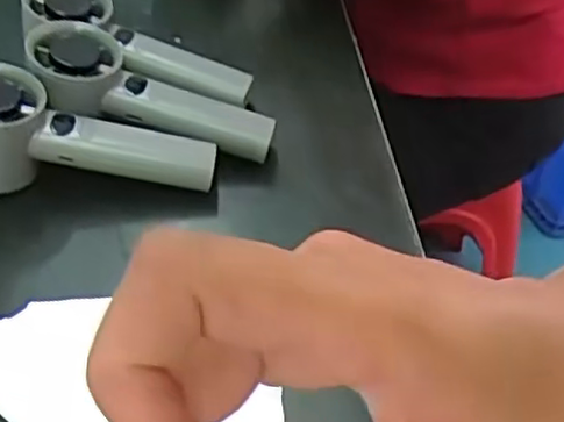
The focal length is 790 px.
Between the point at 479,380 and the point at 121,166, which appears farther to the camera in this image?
the point at 121,166

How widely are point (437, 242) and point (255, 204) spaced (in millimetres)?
894

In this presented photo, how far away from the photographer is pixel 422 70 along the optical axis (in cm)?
77.1

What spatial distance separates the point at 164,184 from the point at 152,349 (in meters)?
0.357

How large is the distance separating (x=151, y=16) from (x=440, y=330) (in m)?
0.512

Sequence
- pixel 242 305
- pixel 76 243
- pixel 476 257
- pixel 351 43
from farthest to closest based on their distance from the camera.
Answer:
pixel 476 257, pixel 351 43, pixel 76 243, pixel 242 305

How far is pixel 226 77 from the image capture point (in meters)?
0.536

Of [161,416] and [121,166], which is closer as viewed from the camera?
[161,416]

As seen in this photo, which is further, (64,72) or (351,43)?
(351,43)

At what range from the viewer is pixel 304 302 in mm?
140

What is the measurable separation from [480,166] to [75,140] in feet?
1.719

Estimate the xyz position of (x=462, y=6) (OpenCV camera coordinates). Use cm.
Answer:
(16.2, -18.4, 71.2)

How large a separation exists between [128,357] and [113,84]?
15.04 inches

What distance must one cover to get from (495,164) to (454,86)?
13.2cm

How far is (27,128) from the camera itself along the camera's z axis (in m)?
0.459

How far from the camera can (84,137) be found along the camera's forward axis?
1.536ft

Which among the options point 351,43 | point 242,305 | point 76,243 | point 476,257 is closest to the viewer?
point 242,305

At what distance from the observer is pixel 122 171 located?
1.575ft

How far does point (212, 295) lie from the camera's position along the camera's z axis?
136 millimetres

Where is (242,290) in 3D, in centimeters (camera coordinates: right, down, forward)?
(-0.7, 1.4, 13.8)

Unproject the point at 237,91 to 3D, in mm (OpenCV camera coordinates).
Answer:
(-30, -80, 538)

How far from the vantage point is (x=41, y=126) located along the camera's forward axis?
0.464 metres

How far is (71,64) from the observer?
0.488 meters
